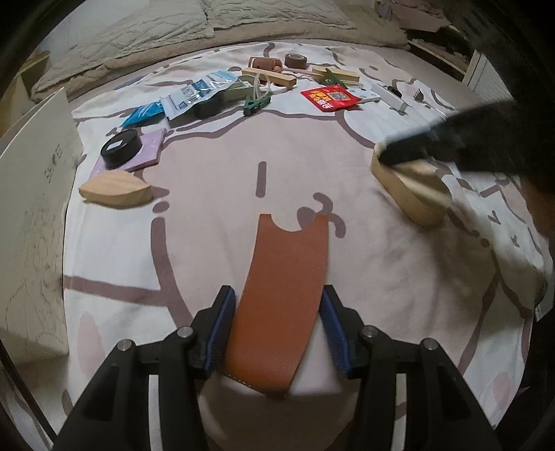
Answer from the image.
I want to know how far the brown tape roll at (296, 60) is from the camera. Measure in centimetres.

Roughly 28.5 cm from the viewpoint.

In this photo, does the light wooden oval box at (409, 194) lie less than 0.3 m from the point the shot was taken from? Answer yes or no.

yes

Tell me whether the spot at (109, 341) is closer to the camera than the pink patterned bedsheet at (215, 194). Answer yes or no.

yes

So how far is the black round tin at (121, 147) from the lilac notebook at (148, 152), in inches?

roughly 1.2 in

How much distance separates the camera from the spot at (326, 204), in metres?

The camera is 0.149 m from the spot at (326, 204).

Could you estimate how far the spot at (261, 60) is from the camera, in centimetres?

25.5 cm or so.

